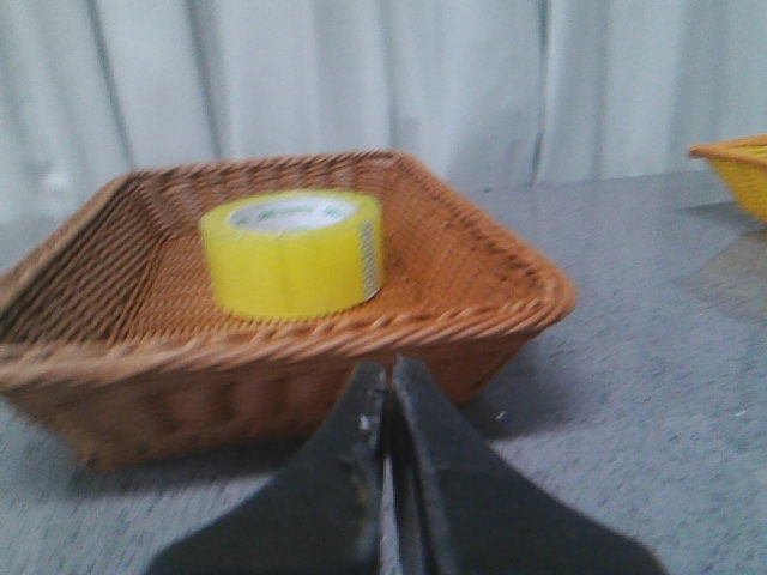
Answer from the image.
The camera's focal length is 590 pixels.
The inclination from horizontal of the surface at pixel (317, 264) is 88°.
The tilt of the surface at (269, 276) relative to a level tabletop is 88°.
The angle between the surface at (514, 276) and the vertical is 27°.
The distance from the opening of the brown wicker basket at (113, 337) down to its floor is 0.06 m.
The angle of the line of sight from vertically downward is 66°.
